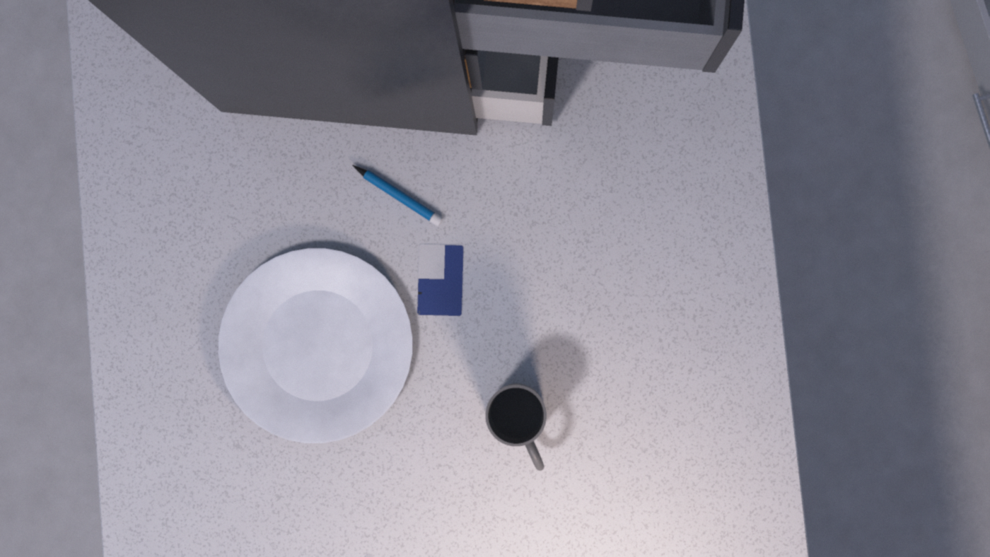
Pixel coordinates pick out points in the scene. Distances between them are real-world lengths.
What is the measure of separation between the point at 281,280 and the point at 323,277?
0.051 metres

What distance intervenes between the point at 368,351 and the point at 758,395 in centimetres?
47.1

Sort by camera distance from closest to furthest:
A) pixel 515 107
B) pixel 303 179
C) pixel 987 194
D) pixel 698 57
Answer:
pixel 698 57 < pixel 515 107 < pixel 303 179 < pixel 987 194

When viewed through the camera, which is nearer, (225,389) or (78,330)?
(225,389)

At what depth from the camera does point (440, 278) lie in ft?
4.717

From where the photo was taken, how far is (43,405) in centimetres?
208.7

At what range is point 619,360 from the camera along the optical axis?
1.426 metres

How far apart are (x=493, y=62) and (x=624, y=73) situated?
161 millimetres

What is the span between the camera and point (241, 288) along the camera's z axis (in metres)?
1.424

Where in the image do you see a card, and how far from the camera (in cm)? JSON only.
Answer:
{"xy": [440, 280], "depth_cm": 143.8}

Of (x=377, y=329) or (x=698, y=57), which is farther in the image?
(x=377, y=329)

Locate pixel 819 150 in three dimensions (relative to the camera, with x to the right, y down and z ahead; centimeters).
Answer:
(57.0, -22.5, 208.5)

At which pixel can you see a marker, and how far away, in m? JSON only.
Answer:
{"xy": [399, 196], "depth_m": 1.435}

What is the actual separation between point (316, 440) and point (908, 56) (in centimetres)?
130.3

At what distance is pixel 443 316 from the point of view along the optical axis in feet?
4.709

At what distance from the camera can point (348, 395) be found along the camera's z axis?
142.5 centimetres

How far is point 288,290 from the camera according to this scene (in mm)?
1435

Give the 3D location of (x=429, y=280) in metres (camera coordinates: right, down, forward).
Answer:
(-0.079, 0.002, 1.438)

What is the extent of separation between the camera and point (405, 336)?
55.75 inches
